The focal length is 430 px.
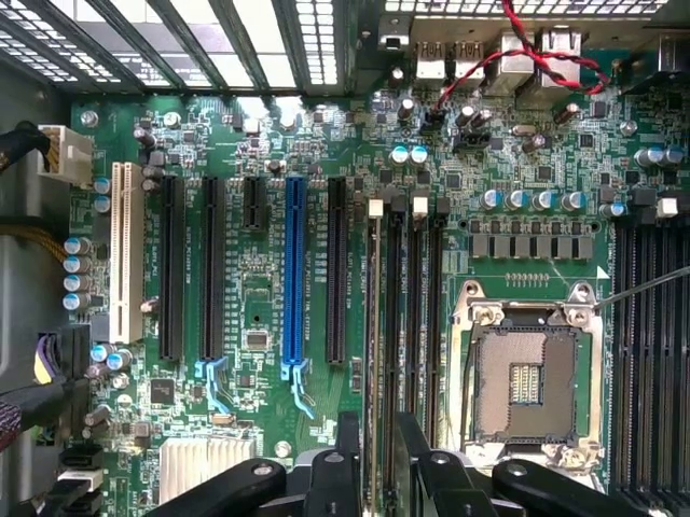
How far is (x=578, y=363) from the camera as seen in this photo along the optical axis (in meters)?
0.21

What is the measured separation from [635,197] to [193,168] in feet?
0.73

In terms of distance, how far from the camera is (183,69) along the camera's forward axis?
0.19 metres

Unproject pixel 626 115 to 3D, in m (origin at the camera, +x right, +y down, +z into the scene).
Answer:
(0.144, -0.075, 0.213)

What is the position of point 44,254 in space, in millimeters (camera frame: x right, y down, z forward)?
(-146, -4, 205)

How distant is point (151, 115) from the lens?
21.4 centimetres

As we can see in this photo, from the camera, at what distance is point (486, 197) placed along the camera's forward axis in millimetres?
206

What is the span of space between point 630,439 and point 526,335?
0.250ft

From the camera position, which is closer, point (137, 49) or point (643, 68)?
point (137, 49)

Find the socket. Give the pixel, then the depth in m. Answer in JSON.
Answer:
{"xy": [524, 376], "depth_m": 0.213}

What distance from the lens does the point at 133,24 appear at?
0.503ft

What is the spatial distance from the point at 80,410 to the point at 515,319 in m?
0.22

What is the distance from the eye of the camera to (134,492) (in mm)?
215

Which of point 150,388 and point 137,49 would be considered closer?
point 137,49

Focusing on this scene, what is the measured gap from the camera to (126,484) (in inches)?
8.46

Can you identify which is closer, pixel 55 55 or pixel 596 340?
pixel 55 55

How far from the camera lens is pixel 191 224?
8.44 inches

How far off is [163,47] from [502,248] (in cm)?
17.6
